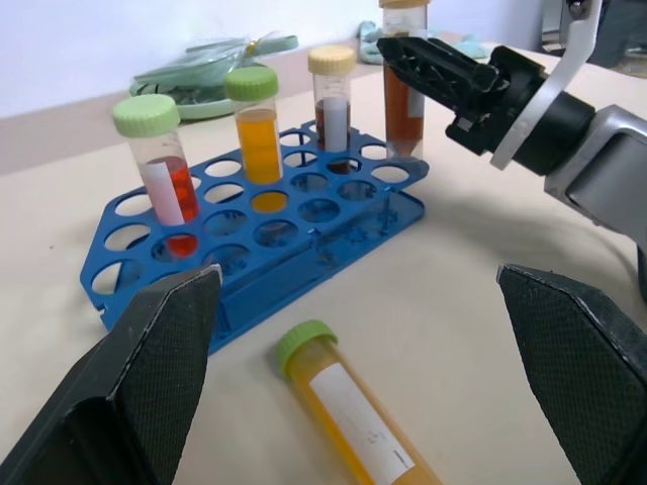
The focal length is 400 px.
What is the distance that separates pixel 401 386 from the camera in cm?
20.7

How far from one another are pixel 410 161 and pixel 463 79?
8.7cm

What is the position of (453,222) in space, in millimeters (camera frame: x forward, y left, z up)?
(314, -102, 20)

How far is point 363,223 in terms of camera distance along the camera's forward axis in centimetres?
31.4

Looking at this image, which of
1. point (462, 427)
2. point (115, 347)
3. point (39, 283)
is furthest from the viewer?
point (39, 283)

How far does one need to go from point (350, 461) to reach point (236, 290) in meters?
0.104

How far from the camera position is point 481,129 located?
24.3 centimetres

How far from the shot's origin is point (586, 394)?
0.070 m

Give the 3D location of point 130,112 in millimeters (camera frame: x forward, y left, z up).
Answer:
(208, 102, 71)

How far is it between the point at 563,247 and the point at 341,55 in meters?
0.209

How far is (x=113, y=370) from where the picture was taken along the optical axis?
0.058 metres

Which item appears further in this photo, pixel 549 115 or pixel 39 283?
pixel 39 283

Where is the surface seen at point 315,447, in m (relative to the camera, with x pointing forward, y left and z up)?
(0.185, 0.004, -0.093)

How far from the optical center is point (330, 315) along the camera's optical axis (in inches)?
9.70

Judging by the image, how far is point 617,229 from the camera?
22.8 cm

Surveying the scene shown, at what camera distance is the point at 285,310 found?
251 millimetres

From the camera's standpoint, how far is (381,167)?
13.25 inches

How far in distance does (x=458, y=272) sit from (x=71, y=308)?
10.21 inches

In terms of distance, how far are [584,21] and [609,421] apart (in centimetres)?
22.6

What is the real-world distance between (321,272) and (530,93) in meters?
0.166

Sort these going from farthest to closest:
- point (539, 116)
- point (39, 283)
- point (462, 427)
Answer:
point (39, 283)
point (539, 116)
point (462, 427)

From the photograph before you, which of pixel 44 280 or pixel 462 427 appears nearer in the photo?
pixel 462 427

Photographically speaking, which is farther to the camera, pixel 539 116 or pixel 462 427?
pixel 539 116
